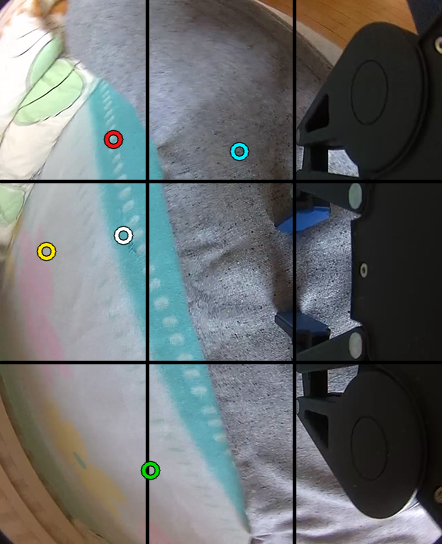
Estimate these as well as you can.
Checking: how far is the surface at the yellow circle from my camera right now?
approximately 37.8 centimetres
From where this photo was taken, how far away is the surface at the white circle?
approximately 25.9 centimetres
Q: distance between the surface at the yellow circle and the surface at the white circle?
approximately 24.6 centimetres
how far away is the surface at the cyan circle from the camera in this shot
approximately 16.6 centimetres
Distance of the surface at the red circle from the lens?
approximately 27.8 centimetres
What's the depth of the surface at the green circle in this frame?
approximately 25.2 centimetres
